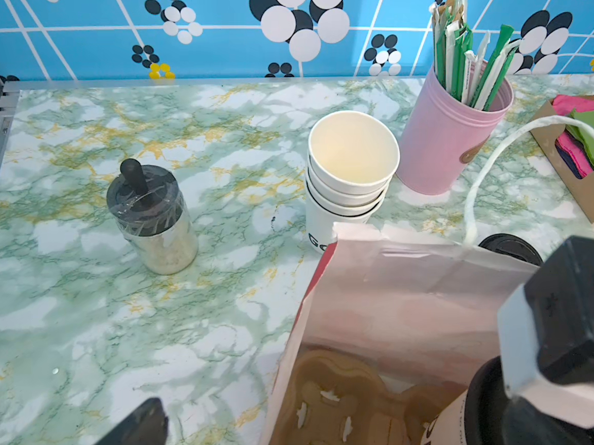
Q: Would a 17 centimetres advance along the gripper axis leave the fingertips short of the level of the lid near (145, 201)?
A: yes
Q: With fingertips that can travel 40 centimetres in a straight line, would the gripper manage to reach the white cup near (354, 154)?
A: yes
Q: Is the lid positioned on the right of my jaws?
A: no
